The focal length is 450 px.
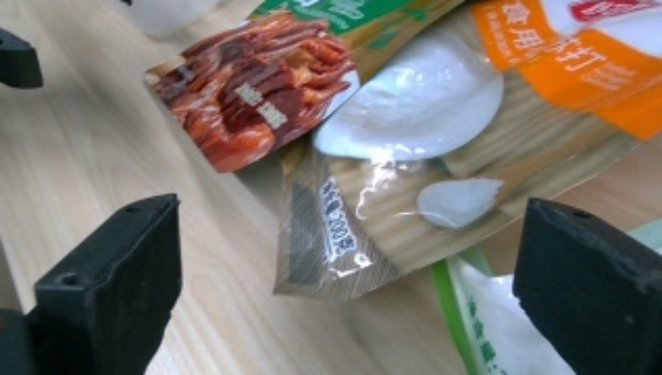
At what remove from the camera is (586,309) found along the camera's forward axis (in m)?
0.077

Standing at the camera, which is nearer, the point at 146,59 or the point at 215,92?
the point at 215,92

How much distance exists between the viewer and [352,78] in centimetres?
20.6

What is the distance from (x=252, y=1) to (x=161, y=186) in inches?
6.81

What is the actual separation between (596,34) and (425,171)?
94 mm

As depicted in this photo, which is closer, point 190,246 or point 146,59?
point 190,246

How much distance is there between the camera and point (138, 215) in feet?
0.272

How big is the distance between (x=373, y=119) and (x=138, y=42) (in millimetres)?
227

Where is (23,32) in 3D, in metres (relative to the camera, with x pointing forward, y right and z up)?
(0.369, -0.264, 0.133)

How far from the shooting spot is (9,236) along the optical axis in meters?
0.226

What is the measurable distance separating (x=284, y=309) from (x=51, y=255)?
12.6 cm

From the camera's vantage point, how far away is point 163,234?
8.3 centimetres

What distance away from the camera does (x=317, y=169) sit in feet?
0.593

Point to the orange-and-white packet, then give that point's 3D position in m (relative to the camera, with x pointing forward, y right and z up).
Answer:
[404,186], at (0.159, 0.025, 0.000)

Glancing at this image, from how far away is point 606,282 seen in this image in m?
0.073

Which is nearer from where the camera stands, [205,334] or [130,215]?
[130,215]

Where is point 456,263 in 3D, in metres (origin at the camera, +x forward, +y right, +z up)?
(0.138, 0.037, -0.023)

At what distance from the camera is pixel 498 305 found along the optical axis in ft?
0.408
